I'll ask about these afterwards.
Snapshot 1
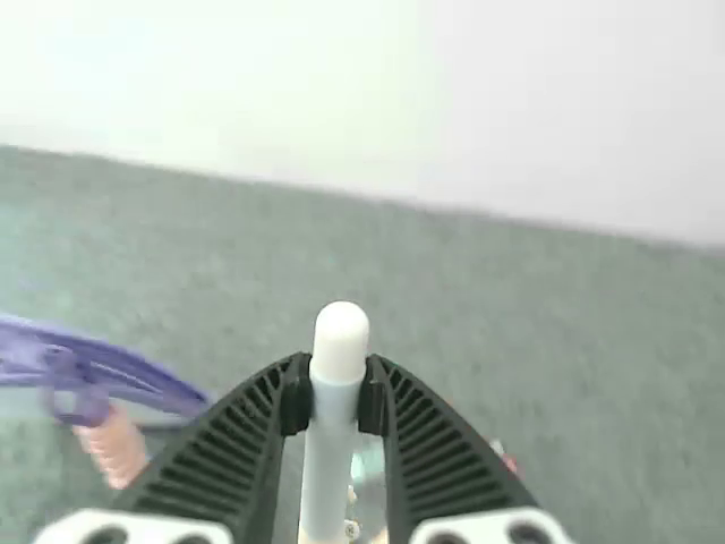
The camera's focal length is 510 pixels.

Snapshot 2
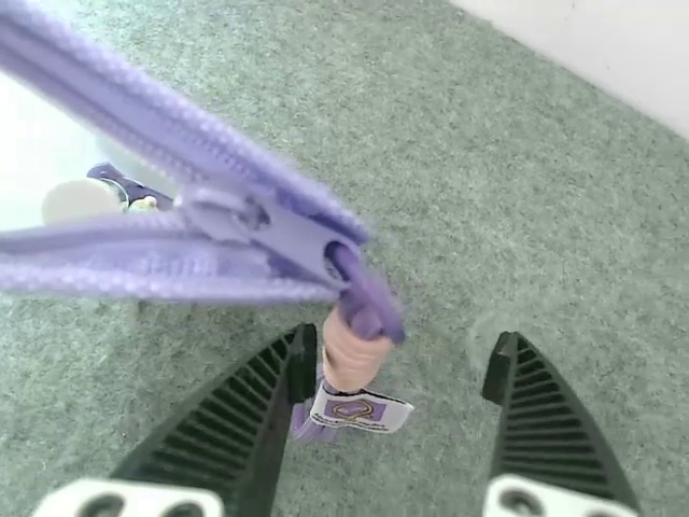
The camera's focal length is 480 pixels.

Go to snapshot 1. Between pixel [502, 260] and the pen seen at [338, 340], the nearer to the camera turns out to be the pen seen at [338, 340].
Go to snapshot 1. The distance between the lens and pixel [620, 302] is 441 mm.
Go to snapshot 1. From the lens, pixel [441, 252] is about 475 mm away.
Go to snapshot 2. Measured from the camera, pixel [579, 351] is 260 mm away.
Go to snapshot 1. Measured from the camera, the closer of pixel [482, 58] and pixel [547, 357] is pixel [547, 357].
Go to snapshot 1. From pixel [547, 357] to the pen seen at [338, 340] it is 317 mm.
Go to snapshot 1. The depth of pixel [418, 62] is 469 mm.
